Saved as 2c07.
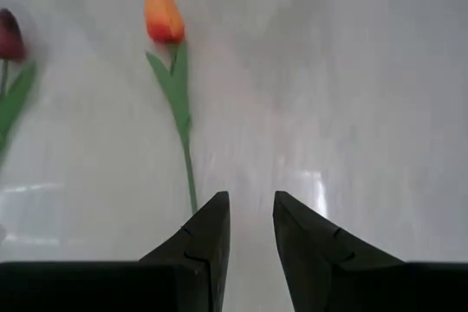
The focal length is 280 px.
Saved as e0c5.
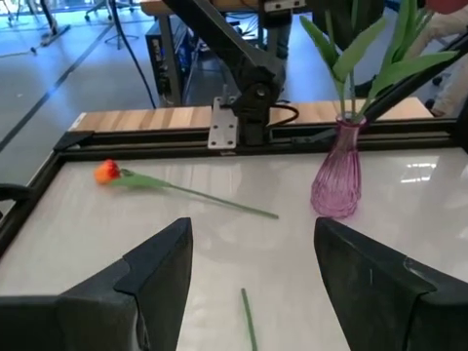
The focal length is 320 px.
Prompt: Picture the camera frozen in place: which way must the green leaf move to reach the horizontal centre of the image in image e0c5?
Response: left

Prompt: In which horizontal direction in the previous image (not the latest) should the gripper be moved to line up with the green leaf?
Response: left

